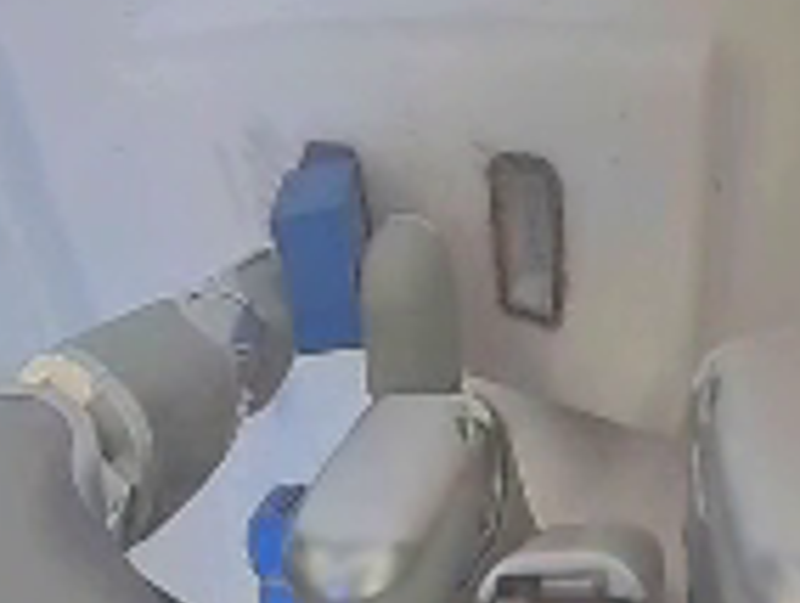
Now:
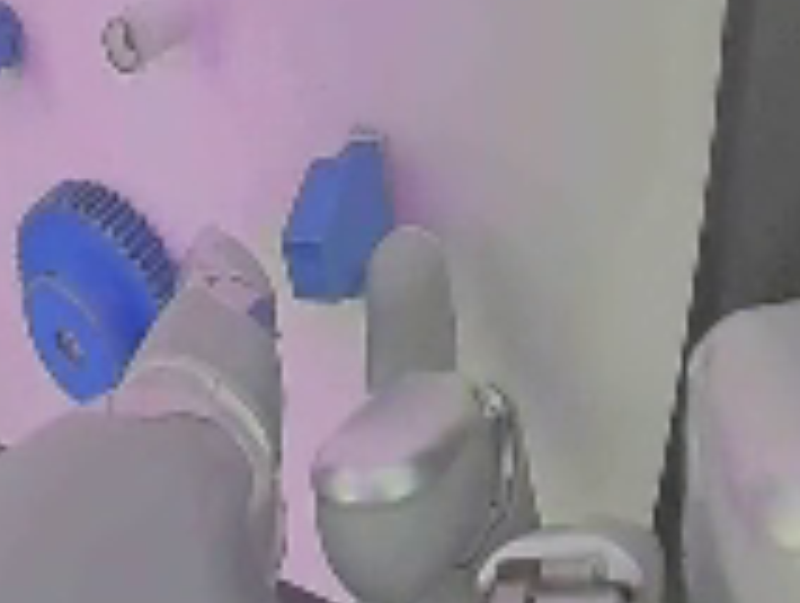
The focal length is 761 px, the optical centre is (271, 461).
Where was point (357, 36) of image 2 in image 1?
[620, 504]
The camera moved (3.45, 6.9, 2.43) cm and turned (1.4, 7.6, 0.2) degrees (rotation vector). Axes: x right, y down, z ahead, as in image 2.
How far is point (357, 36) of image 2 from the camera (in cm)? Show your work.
In image 1: (620, 504)
Lens distortion: too large to triangulate
Depth ≈ 12.4 cm
